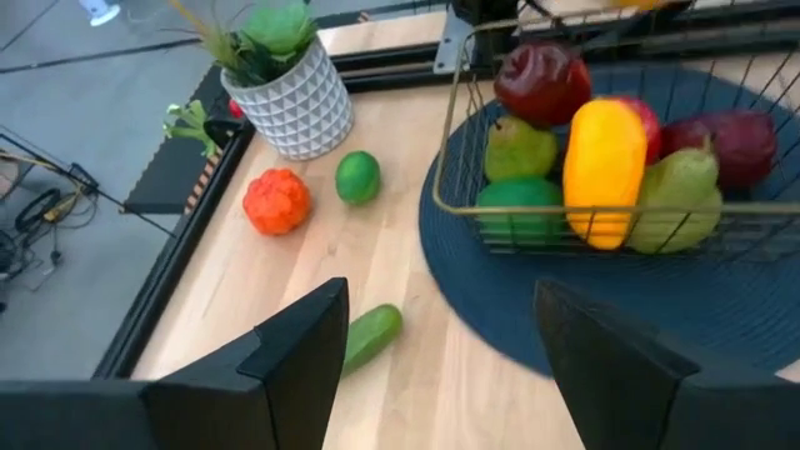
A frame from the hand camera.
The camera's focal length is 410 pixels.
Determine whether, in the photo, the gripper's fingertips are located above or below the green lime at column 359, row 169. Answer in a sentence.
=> In the photo, the gripper's fingertips are below the green lime at column 359, row 169.
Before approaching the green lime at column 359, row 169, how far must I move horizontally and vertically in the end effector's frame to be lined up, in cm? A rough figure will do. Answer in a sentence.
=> To center the green lime at column 359, row 169 on the tool axis, the gripper moves 6 centimeters left and 4 centimeters down.
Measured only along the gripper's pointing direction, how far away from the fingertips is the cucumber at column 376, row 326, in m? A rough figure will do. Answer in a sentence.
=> For the fingertips to be even with the cucumber at column 376, row 326, the arm must advance 0.21 meters.
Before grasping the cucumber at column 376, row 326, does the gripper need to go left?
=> yes
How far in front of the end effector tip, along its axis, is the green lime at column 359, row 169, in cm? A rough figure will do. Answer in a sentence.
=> The forward offset of the green lime at column 359, row 169 from the gripper's fingertips along the gripper's axis is 35 centimeters.
